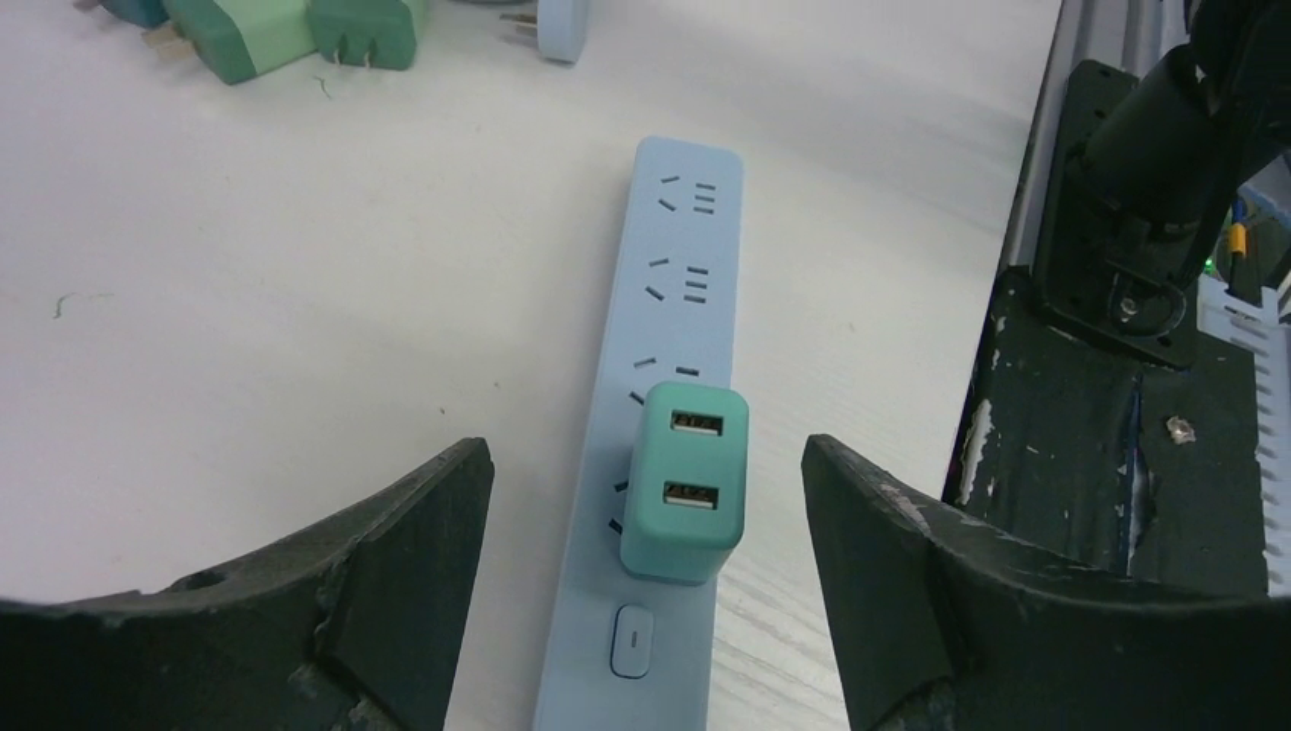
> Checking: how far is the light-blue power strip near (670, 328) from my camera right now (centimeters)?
22.3 cm
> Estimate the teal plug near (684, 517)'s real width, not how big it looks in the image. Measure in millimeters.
26 mm
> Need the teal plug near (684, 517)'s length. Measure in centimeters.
5.0 cm
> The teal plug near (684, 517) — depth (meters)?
0.145 m
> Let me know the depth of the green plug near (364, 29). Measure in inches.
11.2 in
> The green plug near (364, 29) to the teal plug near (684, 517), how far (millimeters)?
265 mm
